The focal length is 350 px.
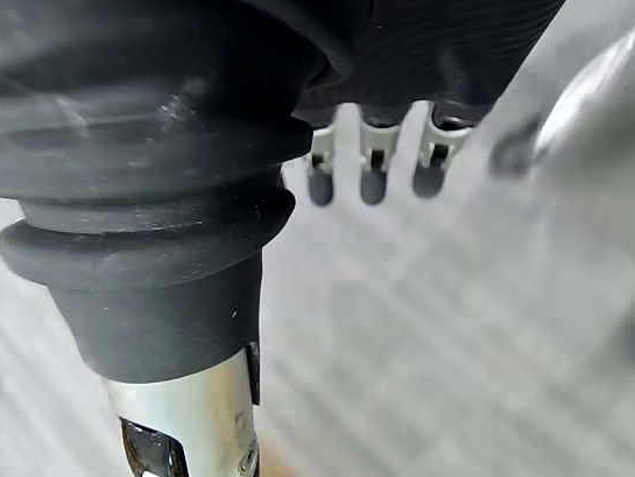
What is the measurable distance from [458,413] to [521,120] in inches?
18.63

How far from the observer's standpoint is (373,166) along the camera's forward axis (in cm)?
17.7

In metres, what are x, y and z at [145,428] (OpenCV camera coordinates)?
(-0.034, 0.037, 0.069)

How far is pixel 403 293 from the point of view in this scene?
0.594 m

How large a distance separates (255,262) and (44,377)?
1.351m

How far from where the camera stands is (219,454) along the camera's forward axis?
0.236ft

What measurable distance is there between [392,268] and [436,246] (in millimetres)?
82

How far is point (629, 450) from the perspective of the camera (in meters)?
0.502

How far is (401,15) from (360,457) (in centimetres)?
77.5

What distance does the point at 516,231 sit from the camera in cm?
51.6

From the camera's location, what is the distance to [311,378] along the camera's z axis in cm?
69.3

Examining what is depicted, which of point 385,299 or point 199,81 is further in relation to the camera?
point 385,299

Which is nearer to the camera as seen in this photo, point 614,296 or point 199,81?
point 199,81

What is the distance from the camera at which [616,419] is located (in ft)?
1.650

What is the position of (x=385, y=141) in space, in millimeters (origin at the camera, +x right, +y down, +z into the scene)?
(27, -38, 140)

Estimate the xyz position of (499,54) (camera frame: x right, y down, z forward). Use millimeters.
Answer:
(40, -40, 77)

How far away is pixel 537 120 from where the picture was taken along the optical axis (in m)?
0.484

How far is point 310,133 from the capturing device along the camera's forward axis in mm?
61

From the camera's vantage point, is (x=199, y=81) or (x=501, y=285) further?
(x=501, y=285)

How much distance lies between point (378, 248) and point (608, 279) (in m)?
0.325

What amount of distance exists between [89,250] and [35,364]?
1.368 metres
